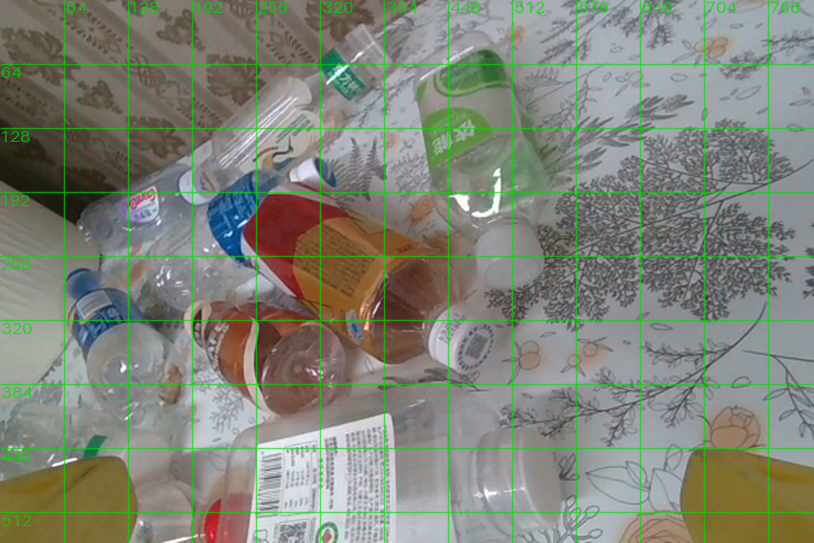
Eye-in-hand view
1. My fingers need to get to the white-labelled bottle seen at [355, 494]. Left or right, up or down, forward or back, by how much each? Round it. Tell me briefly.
2 cm left, 12 cm down and 11 cm forward, gripper frame.
